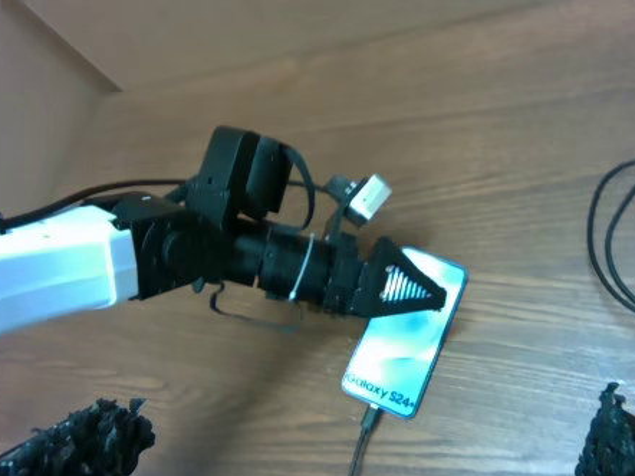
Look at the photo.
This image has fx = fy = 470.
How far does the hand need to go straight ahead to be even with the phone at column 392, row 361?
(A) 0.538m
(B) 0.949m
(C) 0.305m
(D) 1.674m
C
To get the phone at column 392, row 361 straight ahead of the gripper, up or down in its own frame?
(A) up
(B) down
B
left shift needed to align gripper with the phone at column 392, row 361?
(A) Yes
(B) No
B
